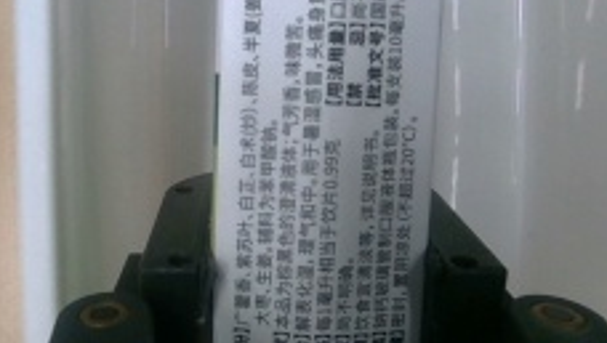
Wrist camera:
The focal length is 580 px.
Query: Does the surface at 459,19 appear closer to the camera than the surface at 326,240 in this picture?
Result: No
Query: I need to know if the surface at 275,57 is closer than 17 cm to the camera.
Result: Yes
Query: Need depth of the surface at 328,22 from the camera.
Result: ~7.5 cm
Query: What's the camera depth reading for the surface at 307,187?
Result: ~7.6 cm
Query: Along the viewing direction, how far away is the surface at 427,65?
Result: ~7.8 cm
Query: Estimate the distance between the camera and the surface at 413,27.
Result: ~7.7 cm
